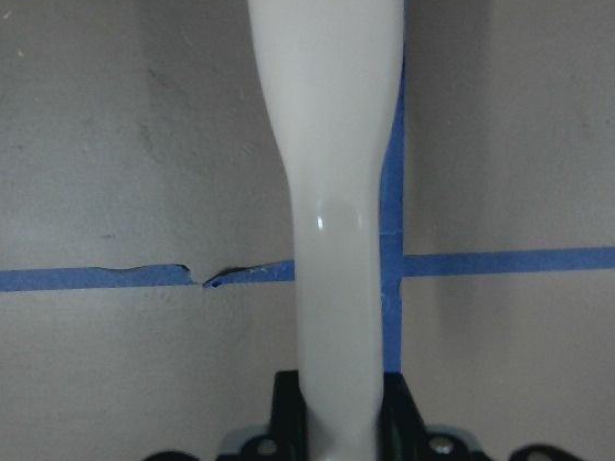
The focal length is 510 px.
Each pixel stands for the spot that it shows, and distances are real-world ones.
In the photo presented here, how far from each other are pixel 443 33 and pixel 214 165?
0.316 feet

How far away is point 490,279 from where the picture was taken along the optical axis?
0.705ft

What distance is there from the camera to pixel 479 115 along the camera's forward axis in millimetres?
189

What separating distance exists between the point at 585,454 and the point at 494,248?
4.88 inches

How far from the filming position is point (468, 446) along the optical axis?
115 mm

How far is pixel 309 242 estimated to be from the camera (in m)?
0.126

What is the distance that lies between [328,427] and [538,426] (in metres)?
0.157

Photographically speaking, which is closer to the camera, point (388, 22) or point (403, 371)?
point (388, 22)

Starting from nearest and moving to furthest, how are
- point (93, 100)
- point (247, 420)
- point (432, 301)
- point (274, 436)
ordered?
point (274, 436)
point (93, 100)
point (432, 301)
point (247, 420)

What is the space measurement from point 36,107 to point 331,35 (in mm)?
131

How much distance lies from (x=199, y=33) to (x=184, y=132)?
0.119ft

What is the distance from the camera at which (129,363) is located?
23.3 cm

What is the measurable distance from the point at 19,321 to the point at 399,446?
179mm

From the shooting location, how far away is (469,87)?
0.186m

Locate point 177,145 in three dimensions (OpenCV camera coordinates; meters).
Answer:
(-0.050, -0.033, 0.195)

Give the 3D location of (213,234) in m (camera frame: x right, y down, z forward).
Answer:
(-0.038, 0.002, 0.209)

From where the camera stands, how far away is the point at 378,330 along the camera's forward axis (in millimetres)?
132

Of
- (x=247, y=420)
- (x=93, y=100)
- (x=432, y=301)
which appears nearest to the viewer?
(x=93, y=100)

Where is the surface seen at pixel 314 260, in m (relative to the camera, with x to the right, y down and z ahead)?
(0.002, 0.007, 0.126)

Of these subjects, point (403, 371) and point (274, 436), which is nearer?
point (274, 436)

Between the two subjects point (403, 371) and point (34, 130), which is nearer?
point (34, 130)

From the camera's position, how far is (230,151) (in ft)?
0.641

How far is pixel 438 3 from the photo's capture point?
17.5 centimetres
